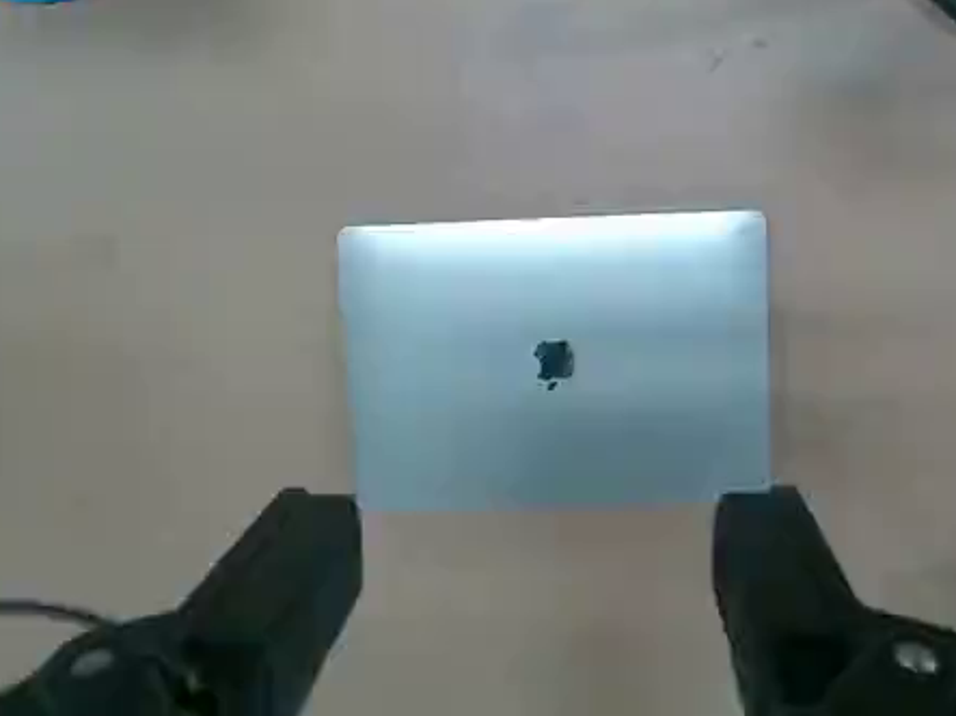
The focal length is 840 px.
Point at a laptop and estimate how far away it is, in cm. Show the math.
Pixel: (553, 363)
Edge pixels: (348, 370), (767, 355)
Size in the image = √((767 − 348)² + (370 − 355)²) = 419 px
Actual size ≈ 30.1 cm
Distance from the camera = focal length × actual size ÷ size in the image = 840 × 30.1 ÷ 419 = 60.3 cm
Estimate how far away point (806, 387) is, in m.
0.603
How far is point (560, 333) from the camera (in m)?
0.595
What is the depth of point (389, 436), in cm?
61.1
